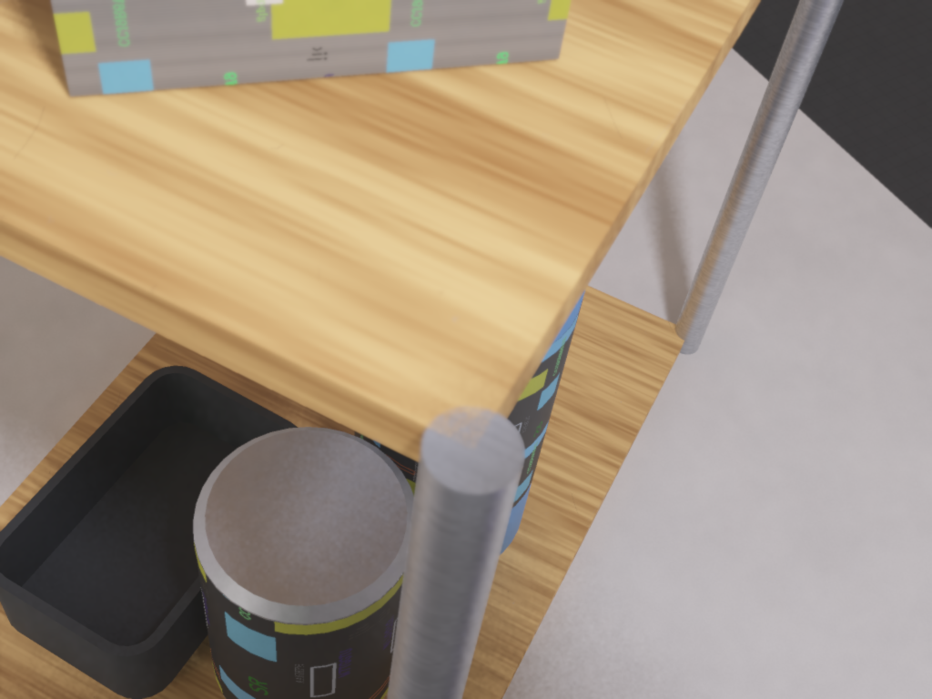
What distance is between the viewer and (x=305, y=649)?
1.295ft

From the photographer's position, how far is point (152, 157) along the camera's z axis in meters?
0.204

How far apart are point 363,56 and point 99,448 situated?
1.042ft

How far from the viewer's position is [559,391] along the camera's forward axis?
1.894 ft

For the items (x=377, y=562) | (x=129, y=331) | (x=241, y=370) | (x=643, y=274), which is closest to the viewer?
(x=241, y=370)

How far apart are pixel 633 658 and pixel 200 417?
0.701 feet

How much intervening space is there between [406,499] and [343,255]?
0.222 m

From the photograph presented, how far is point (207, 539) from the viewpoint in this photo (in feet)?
1.278

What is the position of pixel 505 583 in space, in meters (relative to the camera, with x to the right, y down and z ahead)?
(0.017, 0.099, 0.513)

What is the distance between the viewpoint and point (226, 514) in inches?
15.57

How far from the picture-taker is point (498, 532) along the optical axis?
0.602ft

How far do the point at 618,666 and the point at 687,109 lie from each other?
328 mm

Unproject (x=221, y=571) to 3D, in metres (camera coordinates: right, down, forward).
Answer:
(-0.077, 0.070, 0.384)

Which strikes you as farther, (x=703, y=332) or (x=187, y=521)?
(x=703, y=332)

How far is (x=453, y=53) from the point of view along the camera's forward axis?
0.222 m

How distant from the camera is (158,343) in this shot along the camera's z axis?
57.0 cm

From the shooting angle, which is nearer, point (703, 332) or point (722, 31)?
point (722, 31)
